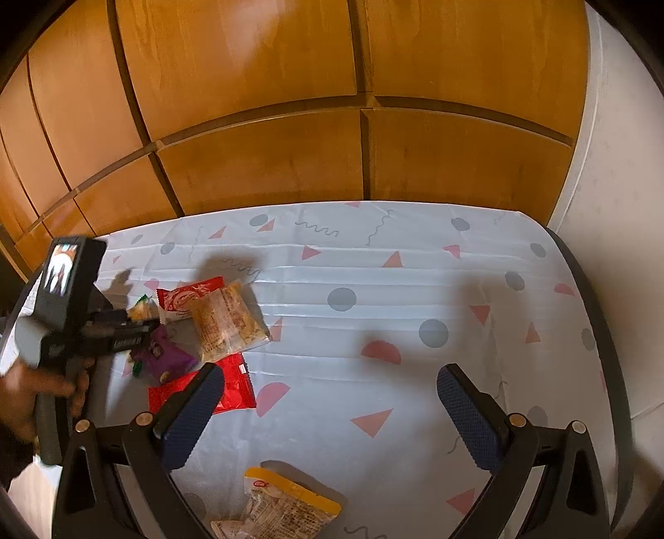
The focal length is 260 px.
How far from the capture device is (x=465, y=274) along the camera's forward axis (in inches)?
10.89

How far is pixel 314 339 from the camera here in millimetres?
246

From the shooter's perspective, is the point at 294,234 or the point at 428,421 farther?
the point at 294,234

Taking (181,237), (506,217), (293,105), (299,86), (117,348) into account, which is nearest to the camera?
(117,348)

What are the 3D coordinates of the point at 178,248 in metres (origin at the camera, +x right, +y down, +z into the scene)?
(-0.248, -0.069, 0.361)

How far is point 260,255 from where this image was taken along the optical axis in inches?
12.90

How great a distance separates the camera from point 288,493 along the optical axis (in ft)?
0.47

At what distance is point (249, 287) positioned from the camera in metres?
0.29

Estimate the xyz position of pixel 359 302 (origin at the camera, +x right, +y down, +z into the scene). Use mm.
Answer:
(31, 12, 269)

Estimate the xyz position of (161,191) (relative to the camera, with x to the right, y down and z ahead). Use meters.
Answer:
(-0.344, -0.202, 0.407)

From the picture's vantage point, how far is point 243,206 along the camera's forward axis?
1.422 feet

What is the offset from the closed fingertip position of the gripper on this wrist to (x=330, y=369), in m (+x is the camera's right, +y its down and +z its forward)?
(-0.001, 0.035, 0.097)

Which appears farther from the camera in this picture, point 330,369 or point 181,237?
point 181,237

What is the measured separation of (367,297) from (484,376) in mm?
148

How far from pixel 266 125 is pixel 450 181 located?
302mm

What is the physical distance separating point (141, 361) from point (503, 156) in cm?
58.4

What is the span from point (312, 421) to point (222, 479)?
3.97 inches

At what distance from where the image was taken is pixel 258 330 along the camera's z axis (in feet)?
0.82

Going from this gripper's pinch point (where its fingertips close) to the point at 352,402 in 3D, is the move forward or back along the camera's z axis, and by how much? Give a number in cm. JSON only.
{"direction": "forward", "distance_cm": 7.5}

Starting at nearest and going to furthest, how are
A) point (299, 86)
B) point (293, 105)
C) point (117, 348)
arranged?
point (117, 348)
point (299, 86)
point (293, 105)

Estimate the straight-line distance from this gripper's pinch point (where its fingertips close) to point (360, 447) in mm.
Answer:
107

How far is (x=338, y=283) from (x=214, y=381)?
8.11 inches

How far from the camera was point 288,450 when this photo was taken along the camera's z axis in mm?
181

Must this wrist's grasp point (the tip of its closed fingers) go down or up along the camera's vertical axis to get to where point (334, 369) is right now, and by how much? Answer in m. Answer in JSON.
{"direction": "down", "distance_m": 0.035}

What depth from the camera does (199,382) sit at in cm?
8.5

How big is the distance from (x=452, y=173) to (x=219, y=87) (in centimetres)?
38.4

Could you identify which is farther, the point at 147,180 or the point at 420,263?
the point at 147,180
